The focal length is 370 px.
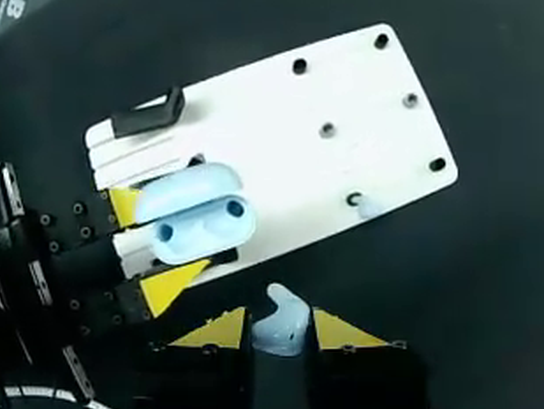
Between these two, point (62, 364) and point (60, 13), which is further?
point (60, 13)

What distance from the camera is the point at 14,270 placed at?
156 millimetres

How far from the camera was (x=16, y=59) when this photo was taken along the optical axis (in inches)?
12.59

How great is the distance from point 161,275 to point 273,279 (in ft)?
0.492

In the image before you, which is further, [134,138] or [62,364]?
[134,138]

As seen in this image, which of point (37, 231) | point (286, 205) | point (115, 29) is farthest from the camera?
point (115, 29)

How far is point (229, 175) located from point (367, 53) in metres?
0.222

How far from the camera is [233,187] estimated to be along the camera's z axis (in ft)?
0.493

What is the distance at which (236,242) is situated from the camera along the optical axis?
16.3 centimetres

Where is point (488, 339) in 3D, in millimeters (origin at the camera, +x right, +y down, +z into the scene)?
(208, 136, 301)

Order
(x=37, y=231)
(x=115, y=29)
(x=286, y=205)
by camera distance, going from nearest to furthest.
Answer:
(x=37, y=231), (x=286, y=205), (x=115, y=29)

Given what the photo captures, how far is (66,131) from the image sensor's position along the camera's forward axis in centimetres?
31.2

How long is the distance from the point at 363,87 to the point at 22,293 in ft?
0.967

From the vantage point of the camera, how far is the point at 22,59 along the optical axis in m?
0.319

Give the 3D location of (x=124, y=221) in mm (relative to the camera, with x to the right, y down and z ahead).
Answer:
(-69, 9, 163)

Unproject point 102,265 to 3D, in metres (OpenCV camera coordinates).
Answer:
(-0.149, 0.056, 0.303)

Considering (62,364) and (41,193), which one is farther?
(41,193)

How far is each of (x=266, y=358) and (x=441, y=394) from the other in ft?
0.569

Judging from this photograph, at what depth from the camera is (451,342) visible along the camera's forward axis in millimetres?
301

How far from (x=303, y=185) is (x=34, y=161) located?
26.2 cm

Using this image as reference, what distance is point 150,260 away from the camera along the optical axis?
0.296 metres

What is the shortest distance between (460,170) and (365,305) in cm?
14.8

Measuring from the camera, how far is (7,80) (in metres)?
0.318
